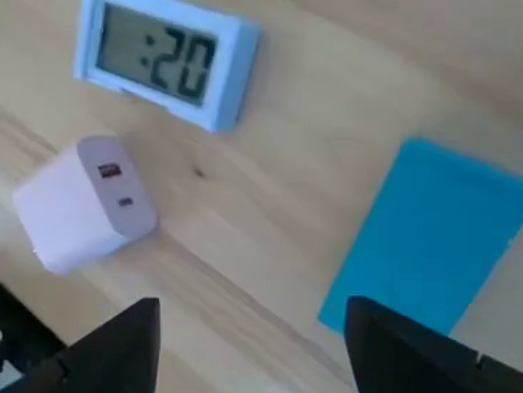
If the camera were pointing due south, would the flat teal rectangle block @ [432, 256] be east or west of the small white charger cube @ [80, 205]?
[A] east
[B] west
B
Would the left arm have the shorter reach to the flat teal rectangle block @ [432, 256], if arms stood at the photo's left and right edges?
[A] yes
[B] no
B
